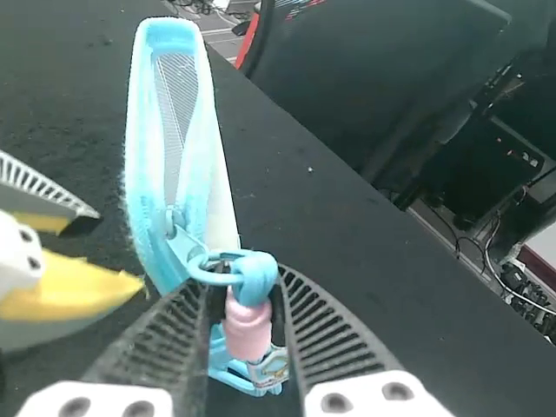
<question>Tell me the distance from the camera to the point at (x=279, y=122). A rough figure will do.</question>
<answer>49 centimeters</answer>
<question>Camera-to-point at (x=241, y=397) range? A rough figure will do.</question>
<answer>28 centimeters</answer>
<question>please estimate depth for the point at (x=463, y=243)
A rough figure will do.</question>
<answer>157 centimeters</answer>
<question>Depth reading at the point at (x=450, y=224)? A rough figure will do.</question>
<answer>162 centimeters</answer>
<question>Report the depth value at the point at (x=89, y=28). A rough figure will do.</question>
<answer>48 centimeters</answer>
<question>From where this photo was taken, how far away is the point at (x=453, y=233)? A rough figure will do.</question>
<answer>160 centimeters</answer>
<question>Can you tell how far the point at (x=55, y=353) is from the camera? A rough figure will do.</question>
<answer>26 centimeters</answer>
